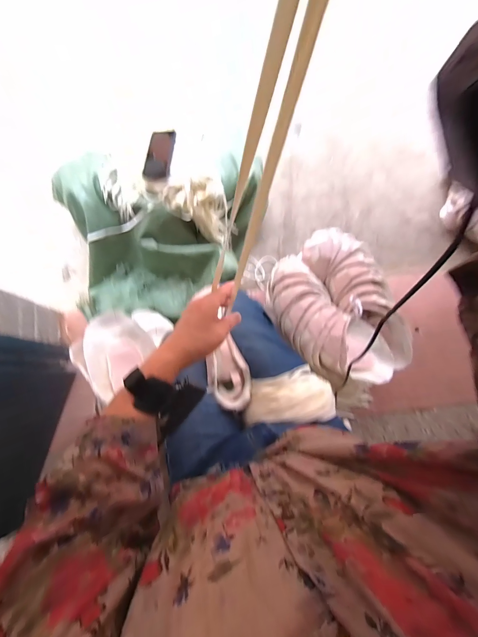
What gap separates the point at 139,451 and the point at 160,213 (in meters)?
0.727

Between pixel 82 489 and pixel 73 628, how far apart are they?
0.271 feet

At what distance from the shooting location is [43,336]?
0.866 metres

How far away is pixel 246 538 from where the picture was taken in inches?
8.46

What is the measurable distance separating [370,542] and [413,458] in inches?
2.74

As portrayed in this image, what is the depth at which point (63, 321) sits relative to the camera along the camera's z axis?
965 mm

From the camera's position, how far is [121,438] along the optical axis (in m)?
0.259

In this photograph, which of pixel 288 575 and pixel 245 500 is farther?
pixel 245 500

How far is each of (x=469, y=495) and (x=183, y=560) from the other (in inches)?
8.45

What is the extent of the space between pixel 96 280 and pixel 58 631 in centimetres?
96.0

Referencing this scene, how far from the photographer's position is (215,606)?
17.4 cm

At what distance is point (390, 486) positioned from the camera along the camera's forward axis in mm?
227

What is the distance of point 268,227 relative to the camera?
3.703 ft

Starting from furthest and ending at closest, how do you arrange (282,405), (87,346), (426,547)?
(87,346) → (282,405) → (426,547)

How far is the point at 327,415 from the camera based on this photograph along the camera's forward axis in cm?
49.6

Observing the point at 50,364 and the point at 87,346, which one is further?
the point at 50,364

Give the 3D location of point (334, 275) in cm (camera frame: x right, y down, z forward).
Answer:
(29.5, -13.1, 81.4)

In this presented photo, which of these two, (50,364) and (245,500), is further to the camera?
(50,364)

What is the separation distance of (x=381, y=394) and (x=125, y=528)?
3.279 feet

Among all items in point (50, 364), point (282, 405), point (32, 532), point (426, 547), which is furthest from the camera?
point (50, 364)

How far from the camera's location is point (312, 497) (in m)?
0.247

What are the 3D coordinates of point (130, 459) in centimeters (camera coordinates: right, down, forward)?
(-11.0, 14.2, 26.6)

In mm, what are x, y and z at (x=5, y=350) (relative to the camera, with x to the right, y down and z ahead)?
(-611, 84, 690)
